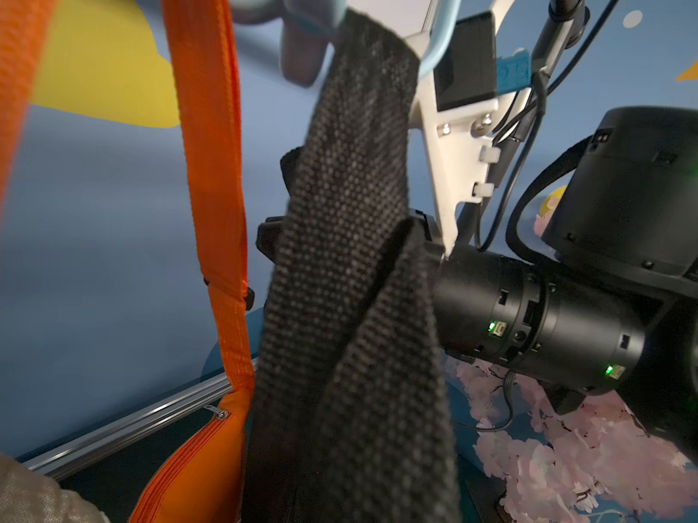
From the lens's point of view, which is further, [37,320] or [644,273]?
[37,320]

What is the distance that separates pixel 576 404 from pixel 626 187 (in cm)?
10.6

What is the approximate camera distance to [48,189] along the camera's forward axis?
29.7cm

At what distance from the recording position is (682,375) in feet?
0.382

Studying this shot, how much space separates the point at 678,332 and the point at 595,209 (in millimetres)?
61

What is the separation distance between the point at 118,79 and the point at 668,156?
16.38 inches

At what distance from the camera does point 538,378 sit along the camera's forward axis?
144 millimetres

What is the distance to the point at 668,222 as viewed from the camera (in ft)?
0.361

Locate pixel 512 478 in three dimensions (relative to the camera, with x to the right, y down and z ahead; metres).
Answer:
(0.193, 0.240, 0.325)

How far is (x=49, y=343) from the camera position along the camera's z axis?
13.81 inches

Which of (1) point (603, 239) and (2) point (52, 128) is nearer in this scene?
(1) point (603, 239)

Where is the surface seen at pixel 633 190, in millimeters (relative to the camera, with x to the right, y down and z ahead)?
(112, -26, 116)

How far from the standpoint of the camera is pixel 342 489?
40mm

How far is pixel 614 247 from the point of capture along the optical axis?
0.121 m

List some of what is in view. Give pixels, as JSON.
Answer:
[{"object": "blue hook", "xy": [436, 50]}, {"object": "strap", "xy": [350, 227]}]

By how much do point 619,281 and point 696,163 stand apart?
46 mm

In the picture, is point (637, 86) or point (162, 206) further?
point (637, 86)

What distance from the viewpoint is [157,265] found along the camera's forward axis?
41.1 cm
